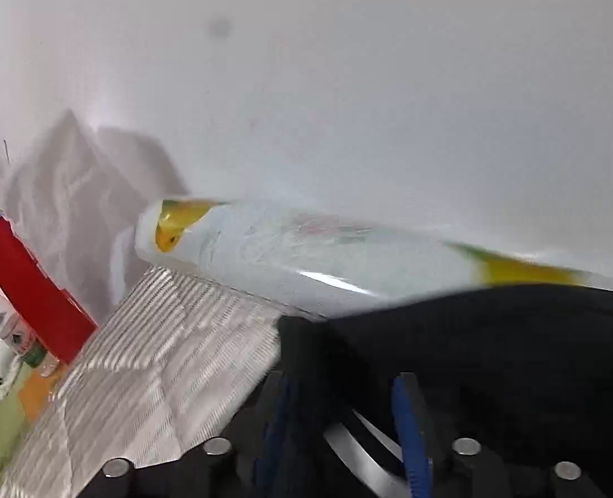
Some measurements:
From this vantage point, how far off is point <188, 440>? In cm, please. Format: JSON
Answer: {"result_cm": 15.9}
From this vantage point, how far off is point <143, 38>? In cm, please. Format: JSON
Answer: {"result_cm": 22.1}
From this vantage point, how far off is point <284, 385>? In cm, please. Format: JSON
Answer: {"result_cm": 10.4}
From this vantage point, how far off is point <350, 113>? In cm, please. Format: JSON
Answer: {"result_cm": 17.9}
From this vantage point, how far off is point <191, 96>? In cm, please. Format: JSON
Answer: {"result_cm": 23.9}
